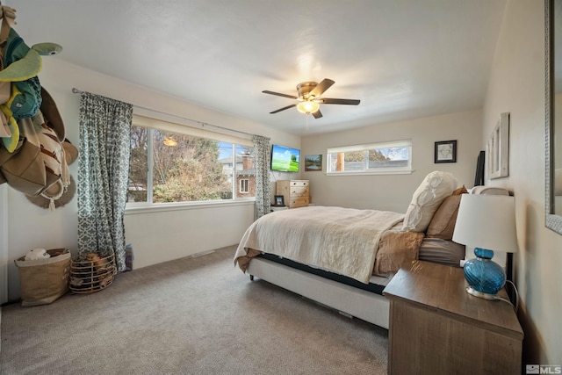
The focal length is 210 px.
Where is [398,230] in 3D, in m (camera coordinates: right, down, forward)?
(1.04, 0.38, 1.88)

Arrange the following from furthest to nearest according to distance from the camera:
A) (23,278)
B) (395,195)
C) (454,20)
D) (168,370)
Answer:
1. (395,195)
2. (23,278)
3. (454,20)
4. (168,370)

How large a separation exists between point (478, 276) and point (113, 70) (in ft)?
12.3

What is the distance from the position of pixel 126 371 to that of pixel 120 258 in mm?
1673

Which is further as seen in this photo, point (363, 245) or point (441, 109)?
point (441, 109)

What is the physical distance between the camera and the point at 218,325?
1806 millimetres

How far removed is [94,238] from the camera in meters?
2.51

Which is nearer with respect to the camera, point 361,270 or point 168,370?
point 168,370

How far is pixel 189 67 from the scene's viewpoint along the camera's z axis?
238cm

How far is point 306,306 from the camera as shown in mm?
2109

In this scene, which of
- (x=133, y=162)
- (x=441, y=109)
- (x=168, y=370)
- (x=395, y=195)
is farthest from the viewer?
(x=395, y=195)

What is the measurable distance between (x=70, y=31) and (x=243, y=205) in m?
3.25

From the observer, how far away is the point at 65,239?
2.44 metres

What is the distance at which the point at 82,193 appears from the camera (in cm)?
242

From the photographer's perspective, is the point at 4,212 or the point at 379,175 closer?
the point at 4,212

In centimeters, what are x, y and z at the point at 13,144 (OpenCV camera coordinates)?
(-85, -14, 67)

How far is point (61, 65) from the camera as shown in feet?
7.64

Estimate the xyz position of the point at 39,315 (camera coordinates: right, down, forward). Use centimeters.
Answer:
(-214, 114, 188)

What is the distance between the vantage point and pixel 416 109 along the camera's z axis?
3.60 m

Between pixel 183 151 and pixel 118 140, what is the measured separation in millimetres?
995

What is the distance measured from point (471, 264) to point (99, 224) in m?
3.43

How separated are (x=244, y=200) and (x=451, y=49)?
147 inches

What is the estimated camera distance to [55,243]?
2375mm
